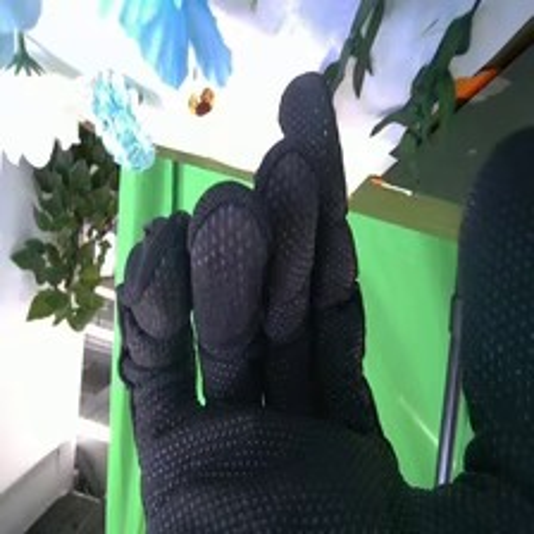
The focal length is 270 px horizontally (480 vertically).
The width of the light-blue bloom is 0.026 m.
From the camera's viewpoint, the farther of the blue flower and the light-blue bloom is the light-blue bloom.
